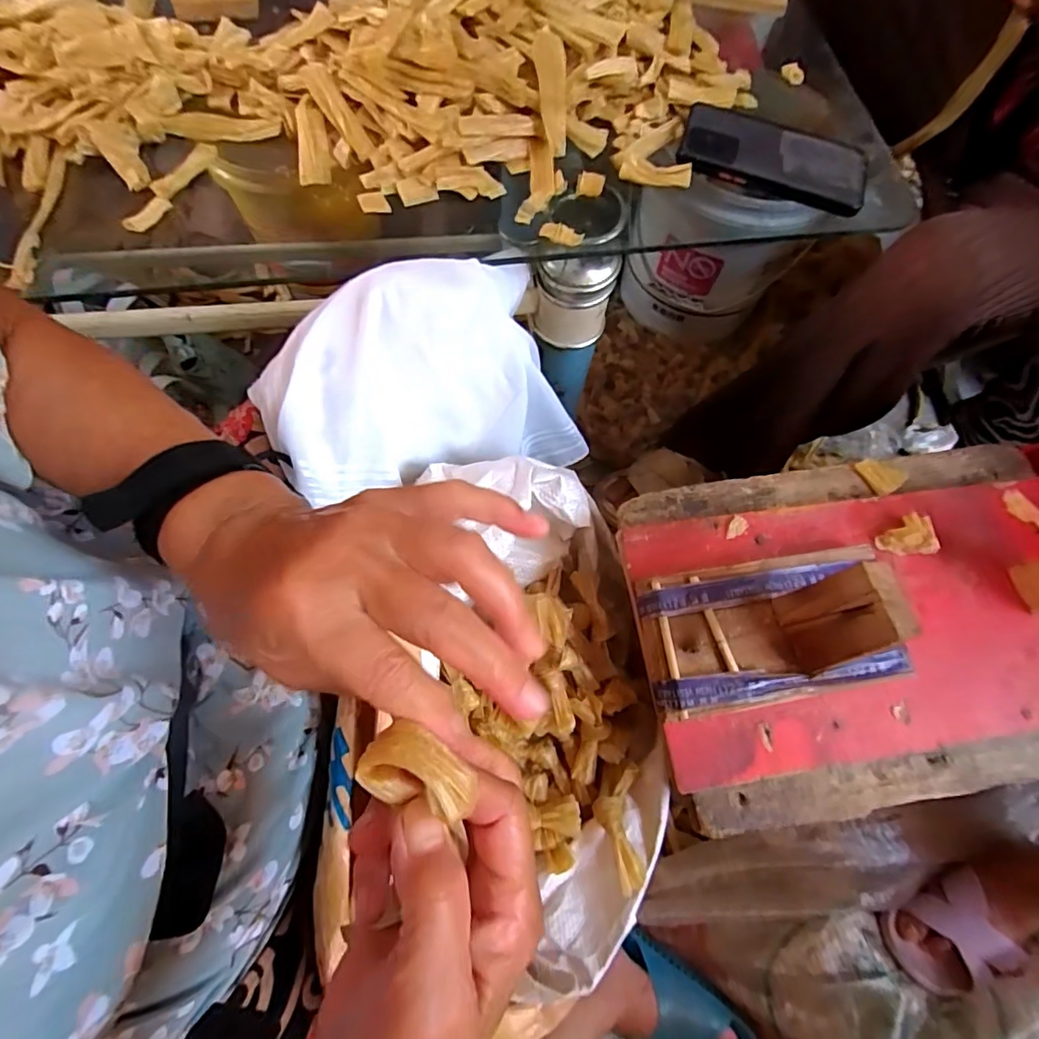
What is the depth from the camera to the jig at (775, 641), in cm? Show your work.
Opposite edges: (642, 652), (908, 603)
Real span across the line of sight ≈ 15.9 cm
Span in the image = √((908 − 642)² + (652 − 603)²) = 270 px
Focal length ≈ 530 px
Distance from the camera = focal length × real span / span in the image = 530 × 15.9 / 270 = 31.2 cm
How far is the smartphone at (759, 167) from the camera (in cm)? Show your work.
Opposite edges: (682, 134), (865, 192)
Real span across the line of sight ≈ 17.2 cm
Span in the image = √((865 − 682)² + (192 − 134)²) = 192 px
Distance from the camera = focal length × real span / span in the image = 530 × 17.2 / 192 = 47.5 cm
